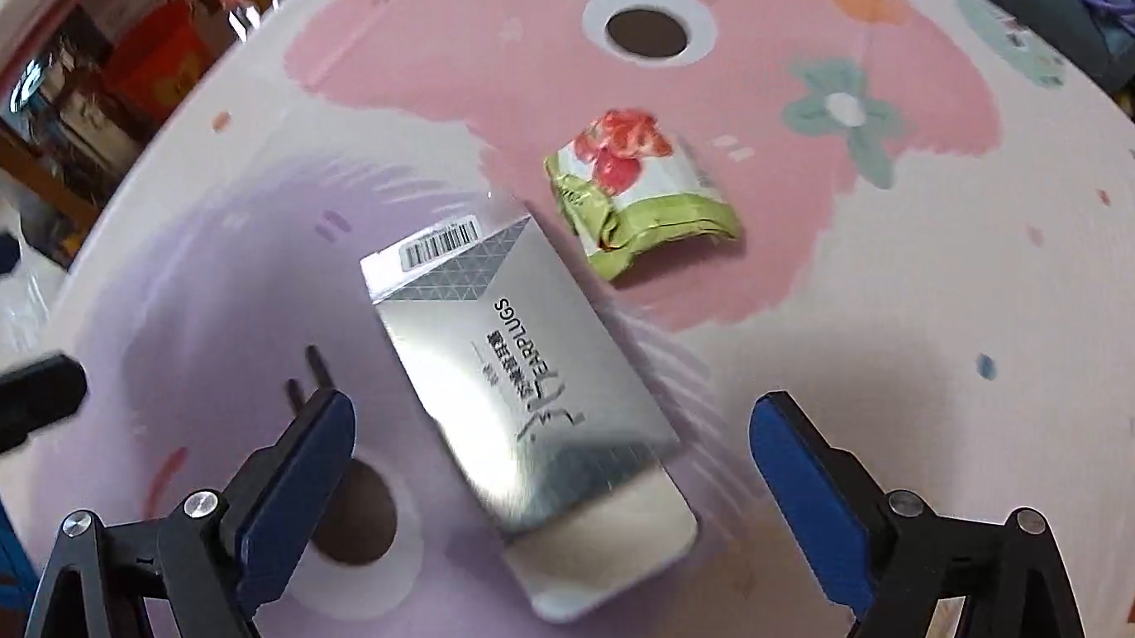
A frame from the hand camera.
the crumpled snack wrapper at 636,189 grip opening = 5.1 centimeters
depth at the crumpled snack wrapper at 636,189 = 16.5 centimeters
